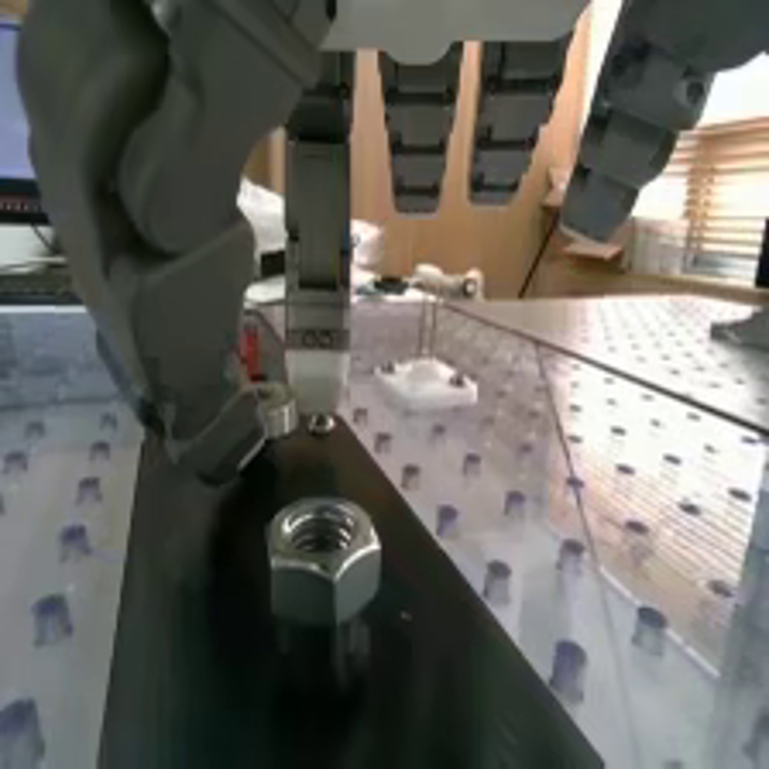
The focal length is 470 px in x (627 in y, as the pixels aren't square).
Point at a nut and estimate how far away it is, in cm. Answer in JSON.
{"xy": [327, 588], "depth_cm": 7.2}
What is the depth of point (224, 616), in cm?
8.8
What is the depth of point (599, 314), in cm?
46.2
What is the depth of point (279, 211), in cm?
103.1
